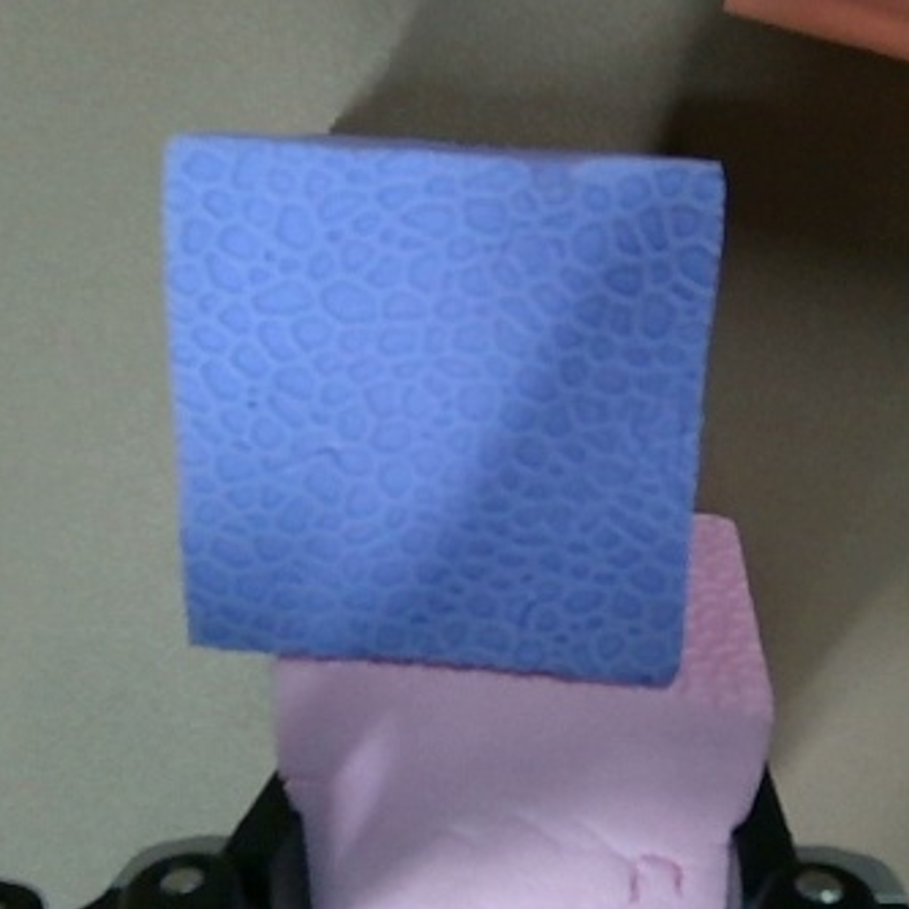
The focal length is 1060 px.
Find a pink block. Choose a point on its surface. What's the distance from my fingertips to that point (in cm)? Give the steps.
Where the fingertips would meet: at (527, 821), depth ≈ 16.4 cm
Pink block: at (521, 831), depth ≈ 13.0 cm
Ahead = object depth - fingertip depth = 13.0 - 16.4 = -3.4 cm
Right of the fingertips ≈ 0.1 cm
Down from the fingertips ≈ -1.2 cm
Straight-line distance = √(ahead² + right² + down²) = √((-3.4)² + 0.1² + (-1.2)²) = 3.6 cm
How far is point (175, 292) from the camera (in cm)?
11.1
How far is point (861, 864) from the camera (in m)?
0.12
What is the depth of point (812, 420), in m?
0.17
